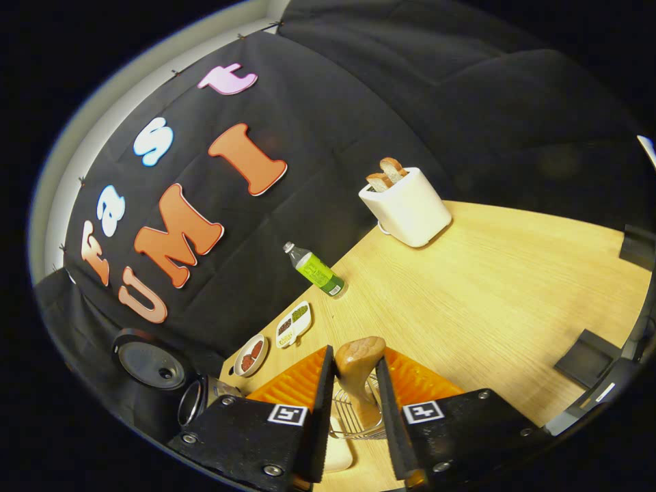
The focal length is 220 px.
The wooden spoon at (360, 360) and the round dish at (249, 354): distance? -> about 28.8 in
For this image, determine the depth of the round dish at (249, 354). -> about 26.1 in
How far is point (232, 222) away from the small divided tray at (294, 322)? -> about 17.0 in
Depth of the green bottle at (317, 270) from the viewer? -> about 21.3 in
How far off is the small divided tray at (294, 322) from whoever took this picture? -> about 24.0 in
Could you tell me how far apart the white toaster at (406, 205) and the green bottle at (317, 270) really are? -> about 11.1 in
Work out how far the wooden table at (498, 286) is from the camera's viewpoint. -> about 9.3 in
